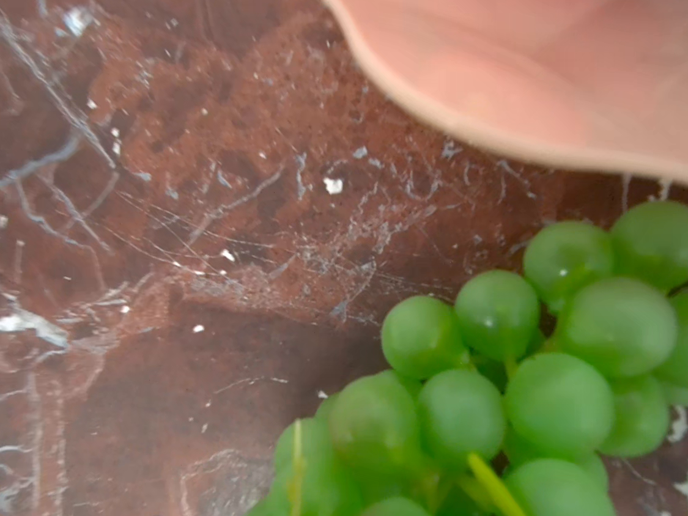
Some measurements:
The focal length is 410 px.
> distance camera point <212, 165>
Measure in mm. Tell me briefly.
The depth is 148 mm.
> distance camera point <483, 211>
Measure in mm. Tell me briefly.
The depth is 124 mm.
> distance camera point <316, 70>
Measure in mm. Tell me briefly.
The depth is 143 mm.
